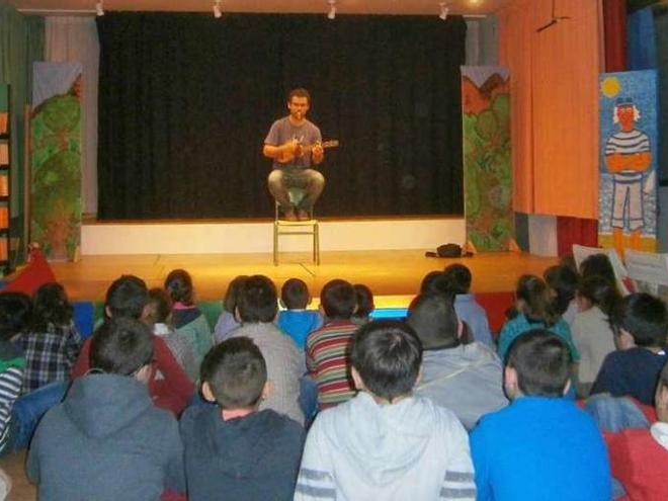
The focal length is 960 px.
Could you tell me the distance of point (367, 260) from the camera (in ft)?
32.7

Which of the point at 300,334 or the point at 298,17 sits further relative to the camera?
the point at 298,17

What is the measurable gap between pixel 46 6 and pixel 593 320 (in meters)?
9.34

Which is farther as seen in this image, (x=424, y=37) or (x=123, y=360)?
(x=424, y=37)

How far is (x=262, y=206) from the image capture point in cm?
1315

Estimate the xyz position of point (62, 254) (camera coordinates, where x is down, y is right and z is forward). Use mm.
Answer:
(45, -3012, 10574)

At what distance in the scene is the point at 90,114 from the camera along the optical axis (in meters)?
12.7

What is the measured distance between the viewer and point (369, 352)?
2.16 meters

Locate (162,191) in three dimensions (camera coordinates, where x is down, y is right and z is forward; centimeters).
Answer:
(-79, -232, 1291)

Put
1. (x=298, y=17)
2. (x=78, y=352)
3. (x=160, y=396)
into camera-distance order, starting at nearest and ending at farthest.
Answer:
(x=160, y=396) → (x=78, y=352) → (x=298, y=17)

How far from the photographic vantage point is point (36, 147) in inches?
415

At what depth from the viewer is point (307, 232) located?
10293mm

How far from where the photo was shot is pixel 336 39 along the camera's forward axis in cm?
1282

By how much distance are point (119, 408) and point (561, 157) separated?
8.62m

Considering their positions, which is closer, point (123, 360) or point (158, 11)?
point (123, 360)

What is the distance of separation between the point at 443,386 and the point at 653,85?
21.3ft

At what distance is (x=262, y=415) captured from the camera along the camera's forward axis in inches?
88.8

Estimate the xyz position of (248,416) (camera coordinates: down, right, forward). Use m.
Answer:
(0.39, -0.20, 2.23)

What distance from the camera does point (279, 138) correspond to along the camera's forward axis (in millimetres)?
9780

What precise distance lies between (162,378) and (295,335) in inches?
45.5

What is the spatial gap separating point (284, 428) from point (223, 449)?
0.51ft

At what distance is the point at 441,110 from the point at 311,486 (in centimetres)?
1141

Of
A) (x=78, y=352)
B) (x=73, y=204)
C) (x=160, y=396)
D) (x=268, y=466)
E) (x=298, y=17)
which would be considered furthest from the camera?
(x=298, y=17)
